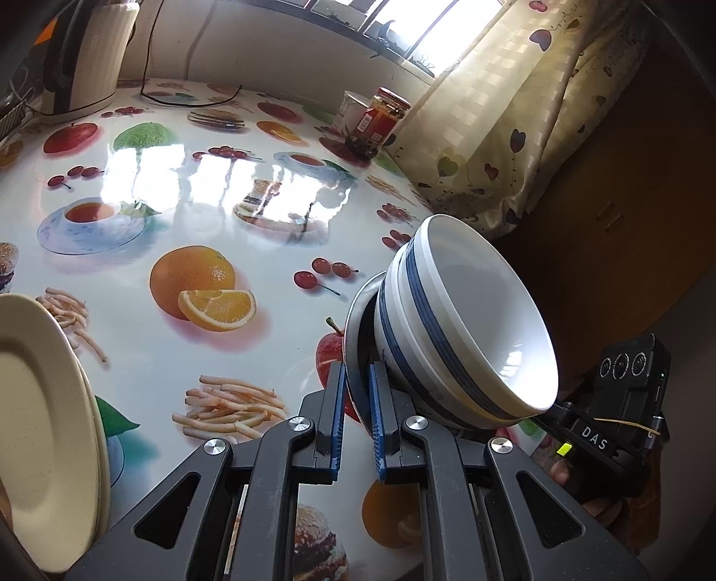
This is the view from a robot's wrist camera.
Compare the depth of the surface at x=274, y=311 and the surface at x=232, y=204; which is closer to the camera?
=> The surface at x=274, y=311
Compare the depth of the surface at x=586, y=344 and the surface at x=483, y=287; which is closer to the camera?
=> The surface at x=483, y=287
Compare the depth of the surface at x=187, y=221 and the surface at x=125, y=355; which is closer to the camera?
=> The surface at x=125, y=355
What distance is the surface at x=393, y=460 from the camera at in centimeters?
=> Roughly 6.6 centimeters
